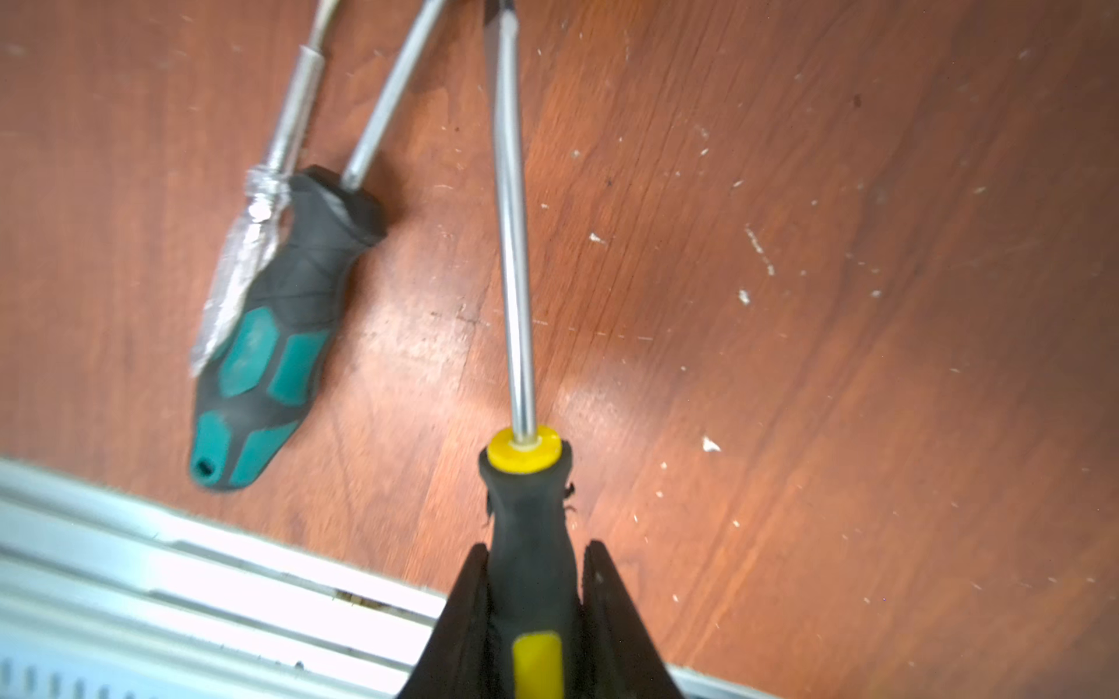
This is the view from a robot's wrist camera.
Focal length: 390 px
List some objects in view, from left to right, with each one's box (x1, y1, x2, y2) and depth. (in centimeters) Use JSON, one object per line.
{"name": "green and black screwdriver", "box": [189, 0, 446, 490], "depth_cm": 11.9}
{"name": "clear handle screwdriver", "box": [190, 0, 339, 377], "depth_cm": 13.6}

